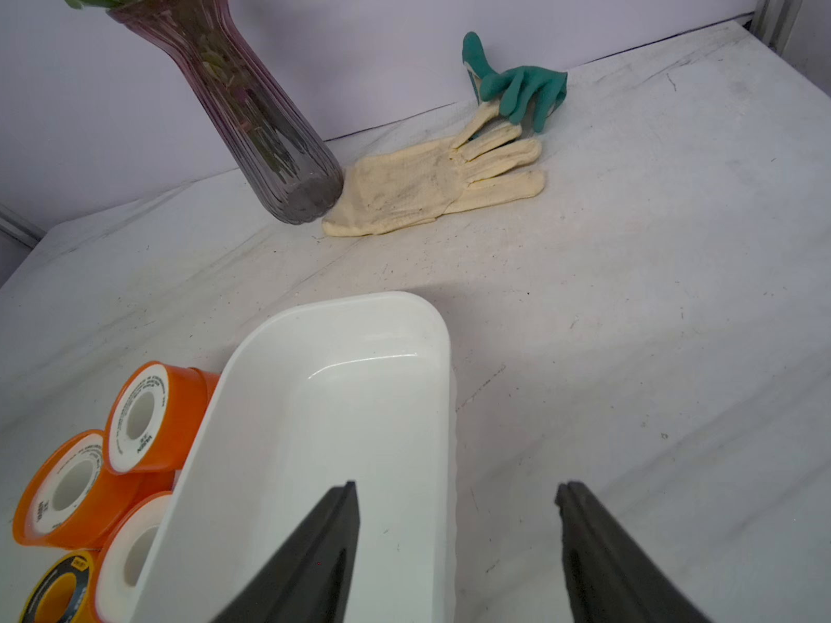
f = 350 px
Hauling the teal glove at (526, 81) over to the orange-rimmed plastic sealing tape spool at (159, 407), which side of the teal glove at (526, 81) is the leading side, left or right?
left
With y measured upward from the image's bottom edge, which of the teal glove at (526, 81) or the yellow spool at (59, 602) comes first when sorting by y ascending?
the yellow spool
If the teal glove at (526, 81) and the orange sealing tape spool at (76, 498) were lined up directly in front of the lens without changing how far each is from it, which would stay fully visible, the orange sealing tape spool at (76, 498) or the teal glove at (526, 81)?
the orange sealing tape spool
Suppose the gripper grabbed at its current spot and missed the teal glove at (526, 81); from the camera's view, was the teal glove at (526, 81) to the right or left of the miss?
right
